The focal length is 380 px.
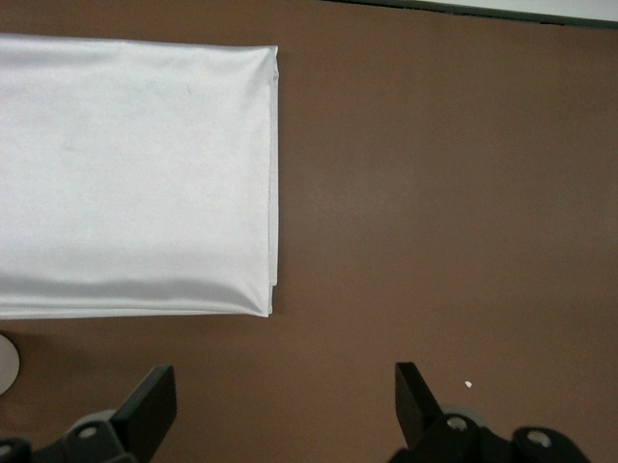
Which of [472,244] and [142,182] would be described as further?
[472,244]

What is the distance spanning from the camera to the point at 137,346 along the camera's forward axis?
1.584 feet

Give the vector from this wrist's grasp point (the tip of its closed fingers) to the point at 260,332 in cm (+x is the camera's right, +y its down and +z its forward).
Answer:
(-5.7, 7.3, 33.6)

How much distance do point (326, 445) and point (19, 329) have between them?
16.84 inches

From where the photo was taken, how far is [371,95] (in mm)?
508

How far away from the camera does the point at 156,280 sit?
477mm

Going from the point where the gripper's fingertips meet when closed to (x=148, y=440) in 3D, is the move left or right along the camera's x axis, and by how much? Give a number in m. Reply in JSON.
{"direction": "left", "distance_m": 0.044}

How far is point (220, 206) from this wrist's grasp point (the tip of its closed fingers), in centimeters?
35.2

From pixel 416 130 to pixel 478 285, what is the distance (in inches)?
9.27

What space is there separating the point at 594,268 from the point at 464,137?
27.8 centimetres

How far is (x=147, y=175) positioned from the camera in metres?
0.477

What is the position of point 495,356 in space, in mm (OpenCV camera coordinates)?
(267, 178, 536)

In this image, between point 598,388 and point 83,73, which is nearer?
point 83,73

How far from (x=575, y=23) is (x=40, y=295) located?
0.818m

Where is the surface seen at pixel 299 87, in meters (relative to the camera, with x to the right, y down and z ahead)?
(-0.015, -0.195, 0.498)

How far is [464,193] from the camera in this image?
52.5cm

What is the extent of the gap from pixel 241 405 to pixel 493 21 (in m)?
0.638

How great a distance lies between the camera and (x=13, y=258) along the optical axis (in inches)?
18.01

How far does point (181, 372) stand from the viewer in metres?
0.489

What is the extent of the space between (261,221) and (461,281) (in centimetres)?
29.2

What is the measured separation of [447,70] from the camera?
1.702 ft

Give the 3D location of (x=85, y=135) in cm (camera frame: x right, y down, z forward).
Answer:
(-28.5, -12.3, 46.7)

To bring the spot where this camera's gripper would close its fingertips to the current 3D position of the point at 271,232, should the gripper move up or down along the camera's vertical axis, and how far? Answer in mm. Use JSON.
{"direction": "up", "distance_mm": 60}

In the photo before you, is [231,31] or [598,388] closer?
[231,31]

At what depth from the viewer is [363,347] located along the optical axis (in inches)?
20.28
